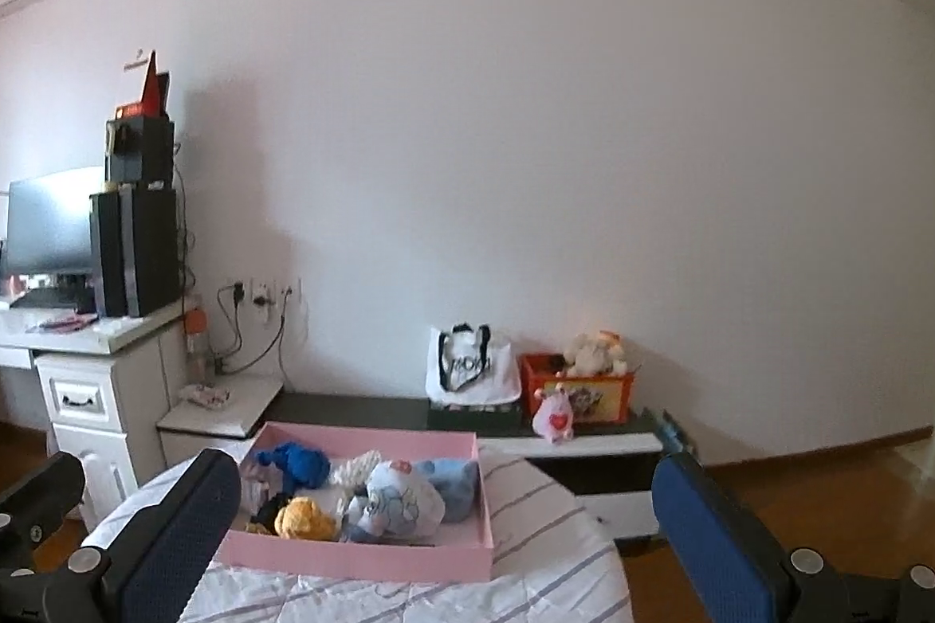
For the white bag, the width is 299 mm.
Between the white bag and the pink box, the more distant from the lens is the white bag.
